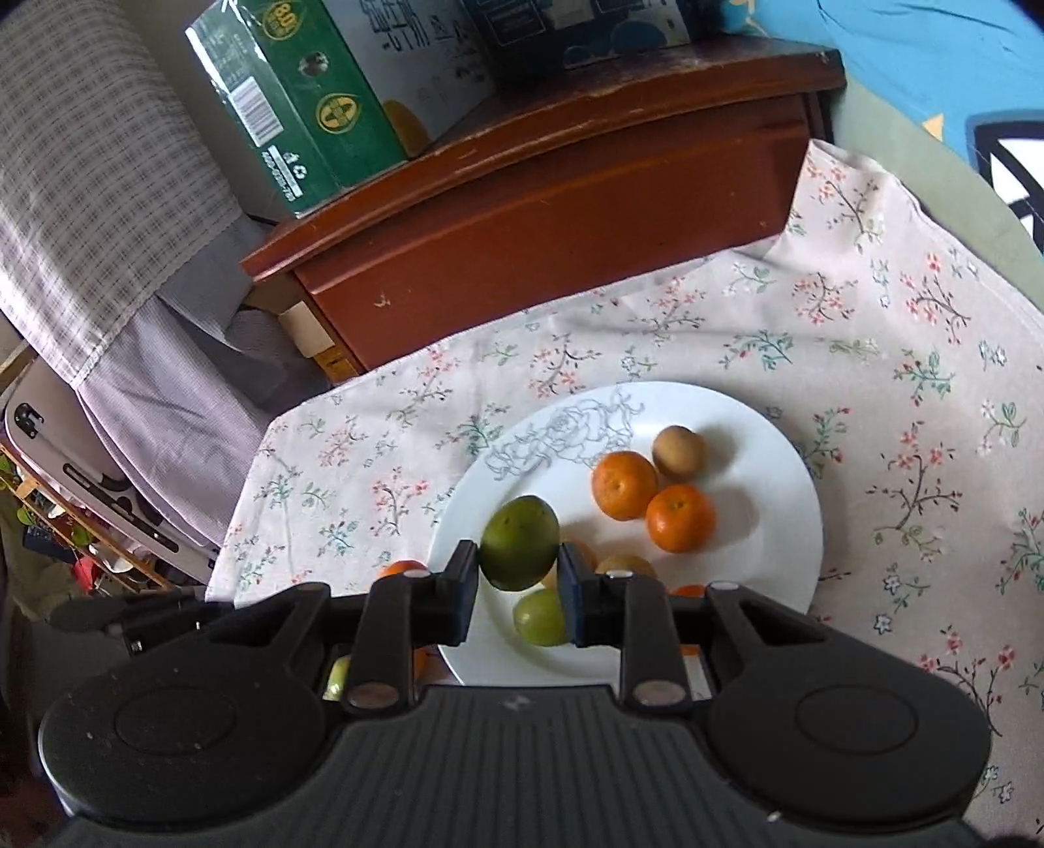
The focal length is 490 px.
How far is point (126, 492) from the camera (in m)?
0.658
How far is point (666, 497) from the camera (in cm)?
21.6
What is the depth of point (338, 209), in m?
0.310
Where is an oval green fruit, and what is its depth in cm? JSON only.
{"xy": [520, 537], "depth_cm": 14.0}
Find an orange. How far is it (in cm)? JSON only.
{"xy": [625, 481], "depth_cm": 22.8}
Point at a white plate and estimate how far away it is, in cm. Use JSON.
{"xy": [767, 543], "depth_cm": 19.9}
